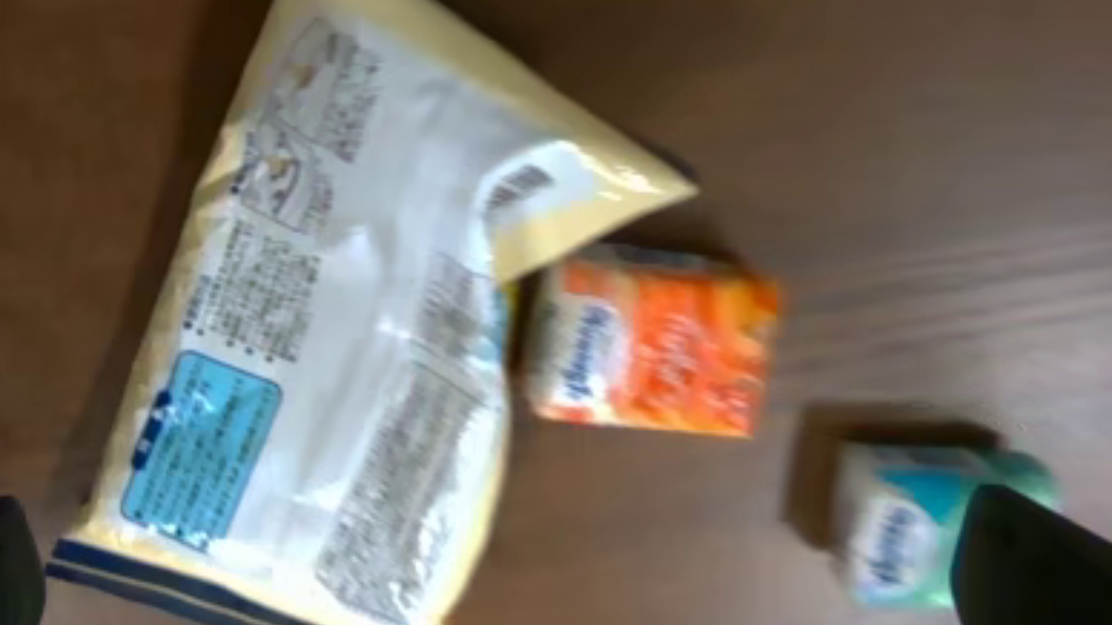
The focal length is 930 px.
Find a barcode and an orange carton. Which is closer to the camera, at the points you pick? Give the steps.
Barcode: pixel (531, 179), depth ≈ 24.6 cm
Orange carton: pixel (652, 325), depth ≈ 29.0 cm
Depths: 24.6 < 29.0
Closer to the camera: barcode
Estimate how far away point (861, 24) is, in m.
0.304
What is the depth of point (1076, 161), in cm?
32.6
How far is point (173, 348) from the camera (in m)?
0.282
